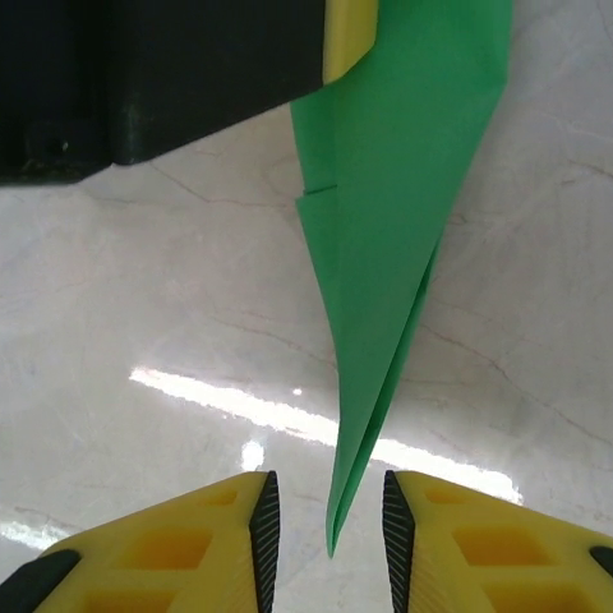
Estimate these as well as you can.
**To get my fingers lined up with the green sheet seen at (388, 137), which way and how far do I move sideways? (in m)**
Right: 0.013 metres.

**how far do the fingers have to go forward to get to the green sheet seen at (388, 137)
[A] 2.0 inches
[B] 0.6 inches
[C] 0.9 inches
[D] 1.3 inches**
[A] 2.0 inches

